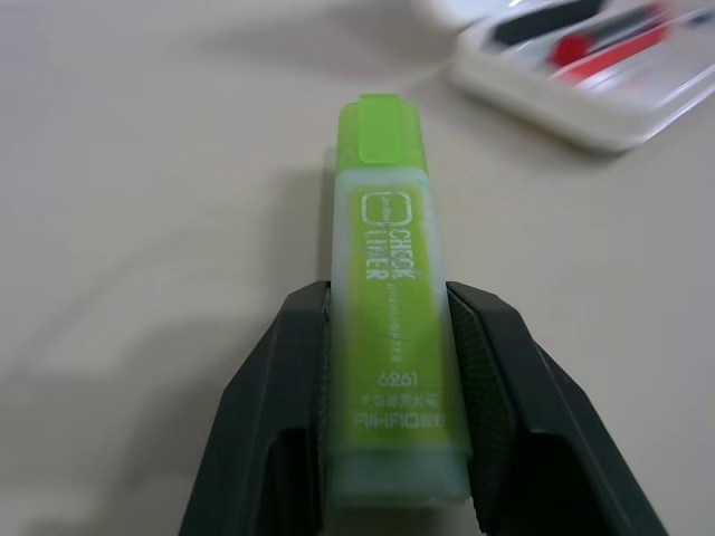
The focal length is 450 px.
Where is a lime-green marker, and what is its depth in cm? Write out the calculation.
Position in the image: (391, 290)
Edge pixels: (332, 300), (447, 300)
Apparent span = 447 - 332 = 115 px
Actual span ≈ 2.4 cm
Distance = focal length × actual span / apparent span = 450 × 2.4 / 115 = 9.4 cm
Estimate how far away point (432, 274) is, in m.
0.095
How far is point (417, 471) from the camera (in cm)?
7.2
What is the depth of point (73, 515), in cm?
8.4
